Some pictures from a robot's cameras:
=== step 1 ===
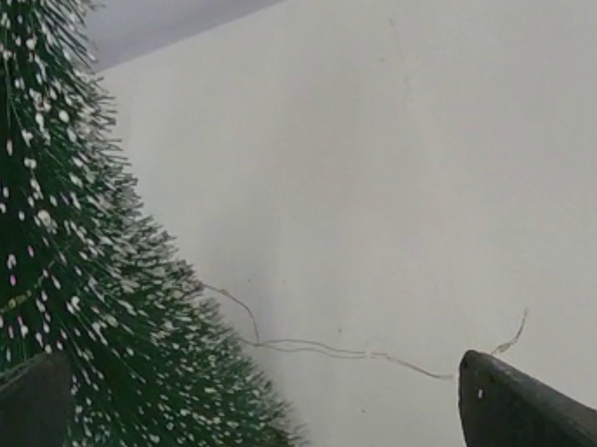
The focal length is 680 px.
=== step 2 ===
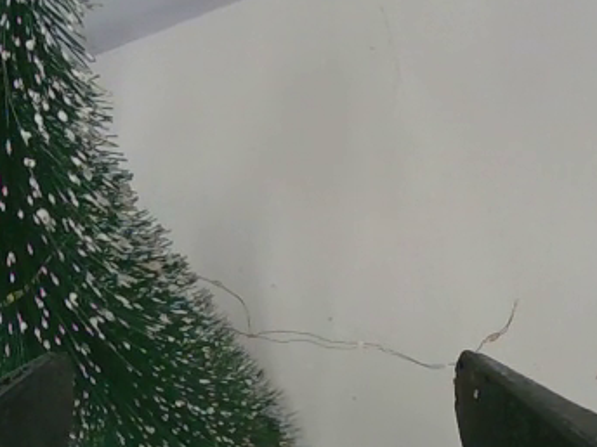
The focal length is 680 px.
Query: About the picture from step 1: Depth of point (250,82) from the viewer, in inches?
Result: 26.7
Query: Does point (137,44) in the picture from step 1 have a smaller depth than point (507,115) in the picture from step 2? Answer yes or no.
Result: No.
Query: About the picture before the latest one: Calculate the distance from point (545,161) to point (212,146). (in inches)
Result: 11.6
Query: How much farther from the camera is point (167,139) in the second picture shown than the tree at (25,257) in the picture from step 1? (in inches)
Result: 19.5
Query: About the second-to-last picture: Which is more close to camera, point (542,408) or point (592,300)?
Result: point (542,408)
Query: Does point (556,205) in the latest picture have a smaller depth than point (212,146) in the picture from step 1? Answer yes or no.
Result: Yes.
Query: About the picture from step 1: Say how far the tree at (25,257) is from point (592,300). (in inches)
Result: 14.9
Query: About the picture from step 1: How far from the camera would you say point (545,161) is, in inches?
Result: 20.1
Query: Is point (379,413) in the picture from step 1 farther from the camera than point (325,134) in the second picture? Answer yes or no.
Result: No.
